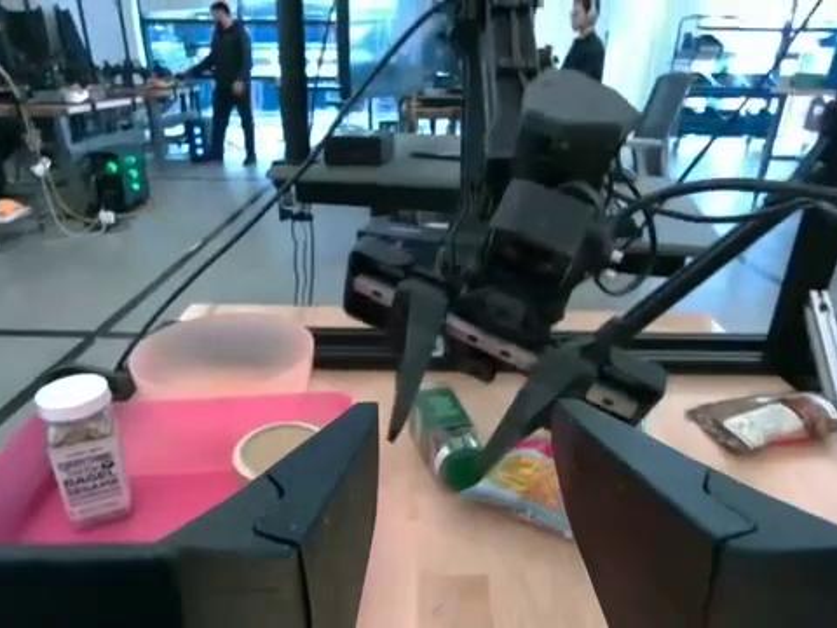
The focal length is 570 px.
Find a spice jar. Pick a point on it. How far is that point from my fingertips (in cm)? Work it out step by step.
Where the fingertips would meet: at (461, 418), depth ≈ 11.0 cm
Spice jar: at (82, 452), depth ≈ 39.2 cm
Forward = object depth - fingertip depth = 39.2 - 11.0 = 28.2 cm
Right of the fingertips ≈ -23.9 cm
Down from the fingertips ≈ 7.4 cm
Straight-line distance = sqrt(forward^2 + right^2 + down^2) = sqrt(28.2^2 + (-23.9)^2 + 7.4^2) = 37.7 cm
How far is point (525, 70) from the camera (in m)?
0.44
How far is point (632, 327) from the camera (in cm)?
62.9
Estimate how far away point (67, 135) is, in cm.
398.4
